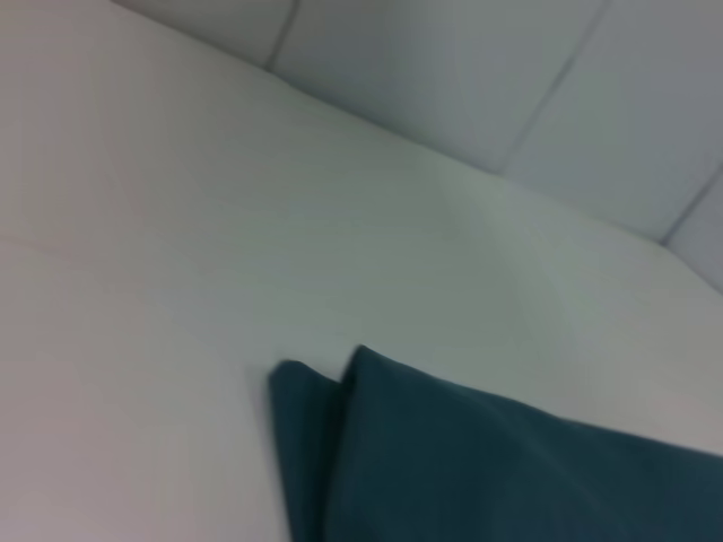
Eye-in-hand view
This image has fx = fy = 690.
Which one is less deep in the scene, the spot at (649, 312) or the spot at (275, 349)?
The spot at (275, 349).

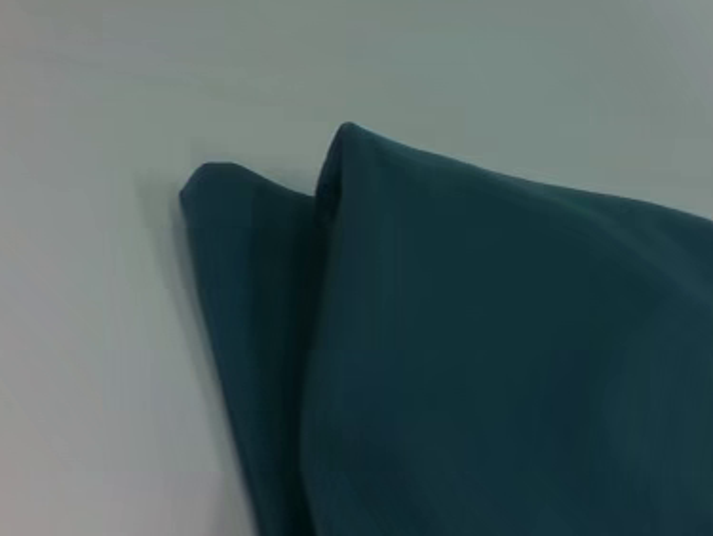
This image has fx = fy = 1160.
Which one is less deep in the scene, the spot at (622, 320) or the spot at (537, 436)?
The spot at (537, 436).

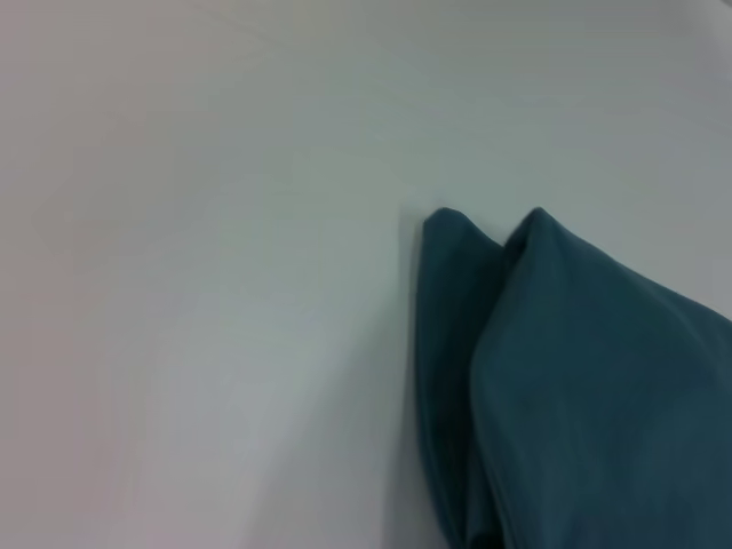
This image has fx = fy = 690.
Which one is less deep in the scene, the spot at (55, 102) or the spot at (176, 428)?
The spot at (176, 428).

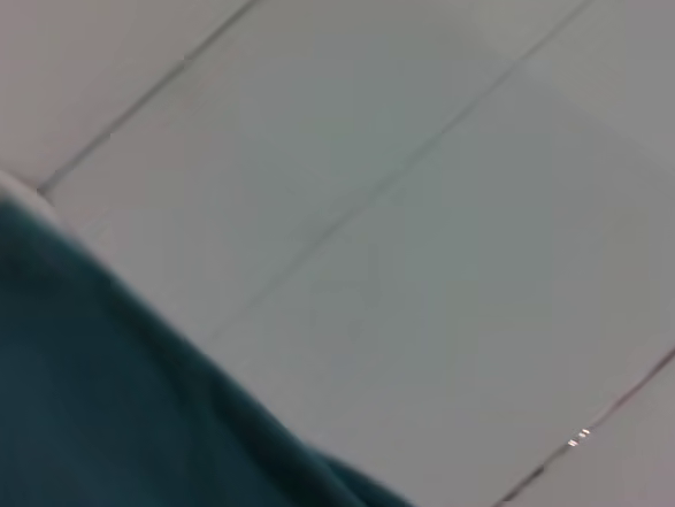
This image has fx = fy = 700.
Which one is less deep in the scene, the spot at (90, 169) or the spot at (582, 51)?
The spot at (582, 51).

